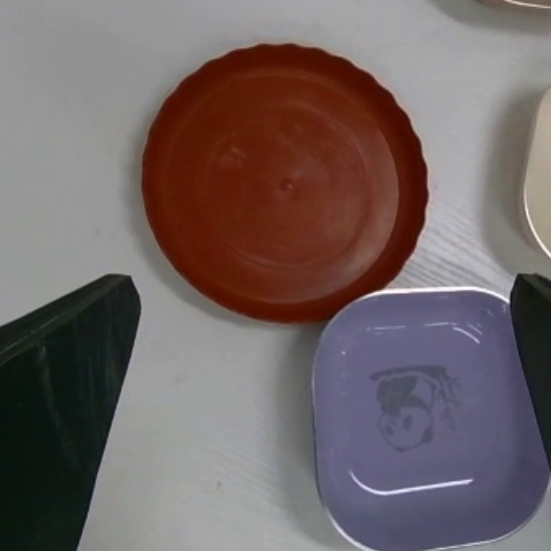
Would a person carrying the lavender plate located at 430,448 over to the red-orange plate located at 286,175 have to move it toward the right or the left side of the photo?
Left.

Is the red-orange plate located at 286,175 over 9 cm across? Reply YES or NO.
YES.

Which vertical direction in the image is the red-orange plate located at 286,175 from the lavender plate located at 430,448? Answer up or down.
Up.

